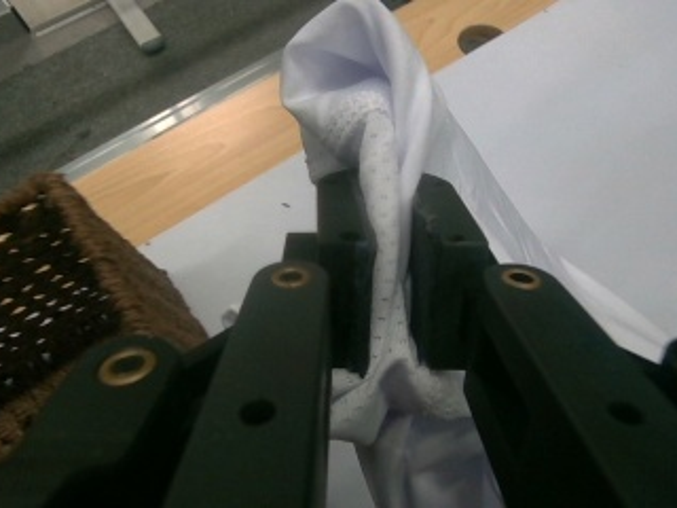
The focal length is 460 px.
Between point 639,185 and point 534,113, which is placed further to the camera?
point 534,113

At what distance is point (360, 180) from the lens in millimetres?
99

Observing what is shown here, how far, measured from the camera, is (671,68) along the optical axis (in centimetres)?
37.6

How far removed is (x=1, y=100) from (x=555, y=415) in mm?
1569

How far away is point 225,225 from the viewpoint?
1.071ft

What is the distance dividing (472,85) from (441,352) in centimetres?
33.9

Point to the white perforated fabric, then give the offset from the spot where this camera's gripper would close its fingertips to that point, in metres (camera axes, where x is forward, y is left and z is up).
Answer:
[367,64], offset (0.004, 0.000, 0.042)

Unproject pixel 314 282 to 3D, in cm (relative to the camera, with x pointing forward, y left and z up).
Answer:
(7.7, 0.4, -0.5)

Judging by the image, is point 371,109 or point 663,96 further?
point 663,96

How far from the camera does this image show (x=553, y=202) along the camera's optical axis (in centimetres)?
32.5

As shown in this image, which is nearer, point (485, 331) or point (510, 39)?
point (485, 331)

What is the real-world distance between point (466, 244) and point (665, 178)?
33.5 cm

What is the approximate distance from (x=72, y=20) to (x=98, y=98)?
1.108 feet

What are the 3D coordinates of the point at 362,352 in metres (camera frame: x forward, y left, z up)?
(0.088, -0.005, -0.019)

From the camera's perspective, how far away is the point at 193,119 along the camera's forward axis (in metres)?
0.40

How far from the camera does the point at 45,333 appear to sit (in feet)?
0.88

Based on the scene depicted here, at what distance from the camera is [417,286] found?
0.301ft

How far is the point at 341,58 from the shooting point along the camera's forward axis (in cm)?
11.1
